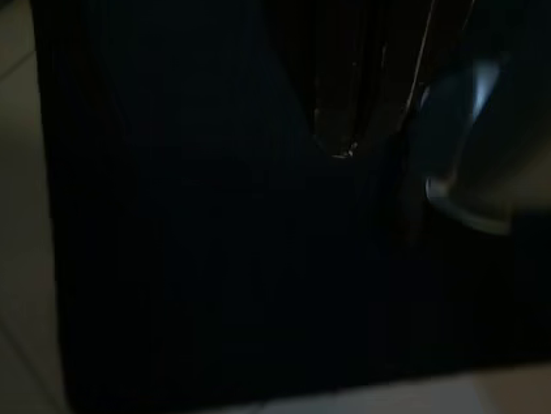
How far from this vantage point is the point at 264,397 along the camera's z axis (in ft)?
2.259

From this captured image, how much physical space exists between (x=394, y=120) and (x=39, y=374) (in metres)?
0.793

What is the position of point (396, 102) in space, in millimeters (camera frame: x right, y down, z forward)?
(19, -16, 80)

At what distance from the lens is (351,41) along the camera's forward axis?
0.224ft

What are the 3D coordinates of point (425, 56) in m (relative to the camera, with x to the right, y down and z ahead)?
(0.021, -0.021, 0.071)

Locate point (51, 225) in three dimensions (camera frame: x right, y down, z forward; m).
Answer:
(-0.329, 0.027, 0.779)

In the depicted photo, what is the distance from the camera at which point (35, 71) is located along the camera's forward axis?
0.827m

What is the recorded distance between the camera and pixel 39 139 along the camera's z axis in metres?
0.813

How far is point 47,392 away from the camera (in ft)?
2.446

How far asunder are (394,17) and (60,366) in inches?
30.96

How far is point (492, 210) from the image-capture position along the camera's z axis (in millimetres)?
316

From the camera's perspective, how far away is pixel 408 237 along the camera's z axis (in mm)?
667

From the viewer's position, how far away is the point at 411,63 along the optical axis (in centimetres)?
7.2

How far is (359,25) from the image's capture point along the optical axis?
66 millimetres
